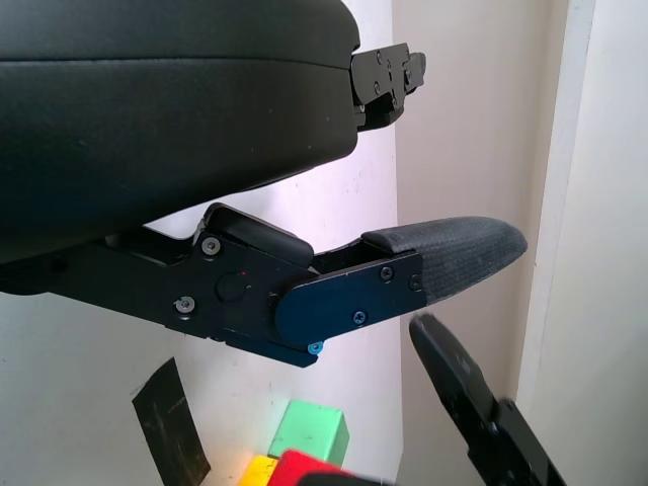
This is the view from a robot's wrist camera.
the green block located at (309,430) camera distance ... 16.3 cm
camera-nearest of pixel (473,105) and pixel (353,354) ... pixel (353,354)
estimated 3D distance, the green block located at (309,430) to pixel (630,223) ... 29.8 cm
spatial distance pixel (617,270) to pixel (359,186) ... 24.5 cm
